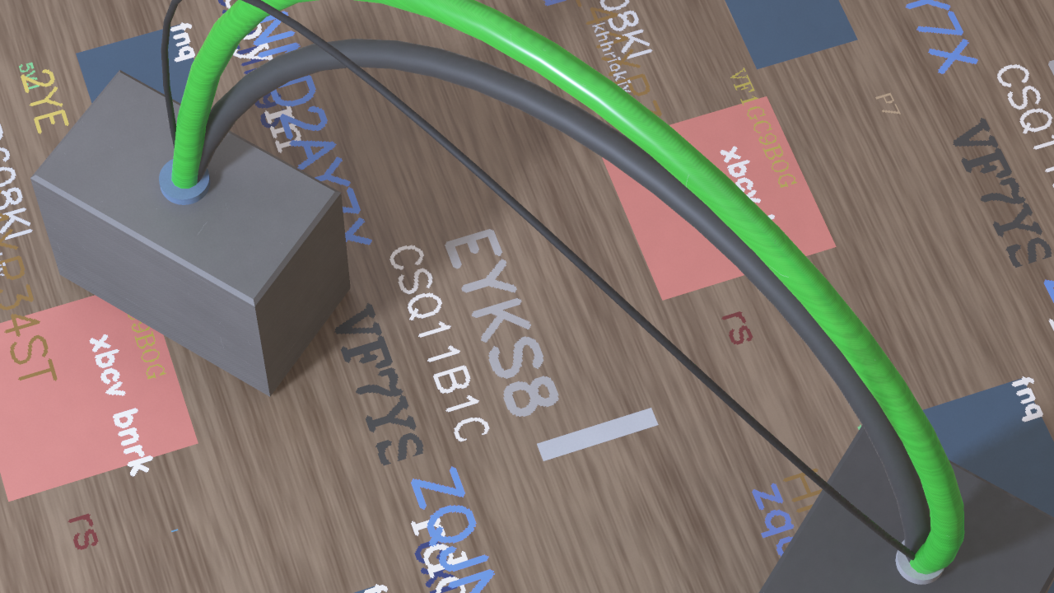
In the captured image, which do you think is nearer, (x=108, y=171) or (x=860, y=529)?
(x=860, y=529)

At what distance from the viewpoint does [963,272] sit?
1.299 m

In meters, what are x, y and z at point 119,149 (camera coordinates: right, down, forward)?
(-0.190, -0.069, 1.211)

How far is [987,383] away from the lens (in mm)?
1271

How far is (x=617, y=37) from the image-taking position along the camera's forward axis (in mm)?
1362

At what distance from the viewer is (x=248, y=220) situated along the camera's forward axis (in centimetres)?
119.4

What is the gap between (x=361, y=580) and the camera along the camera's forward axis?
1.218 meters

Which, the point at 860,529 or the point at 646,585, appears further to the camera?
the point at 646,585

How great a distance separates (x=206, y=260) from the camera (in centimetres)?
118.4

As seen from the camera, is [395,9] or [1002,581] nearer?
[1002,581]

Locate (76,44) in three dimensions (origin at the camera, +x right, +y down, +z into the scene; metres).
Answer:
(-0.235, -0.131, 1.355)

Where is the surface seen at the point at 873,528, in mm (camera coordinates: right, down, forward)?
(137, 92, 1024)

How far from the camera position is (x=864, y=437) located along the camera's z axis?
1.111 m

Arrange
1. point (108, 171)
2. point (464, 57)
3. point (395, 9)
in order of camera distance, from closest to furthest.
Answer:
point (464, 57) < point (108, 171) < point (395, 9)

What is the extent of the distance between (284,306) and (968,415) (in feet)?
1.103

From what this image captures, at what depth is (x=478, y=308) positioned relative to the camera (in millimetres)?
1286

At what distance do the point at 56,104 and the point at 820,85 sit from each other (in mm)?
396

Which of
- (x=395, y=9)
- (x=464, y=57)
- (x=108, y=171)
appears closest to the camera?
(x=464, y=57)

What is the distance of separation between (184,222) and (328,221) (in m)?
0.067

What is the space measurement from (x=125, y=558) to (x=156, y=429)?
0.068 metres

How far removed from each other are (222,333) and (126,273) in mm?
55

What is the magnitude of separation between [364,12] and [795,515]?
1.170 ft

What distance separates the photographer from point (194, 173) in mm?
1189
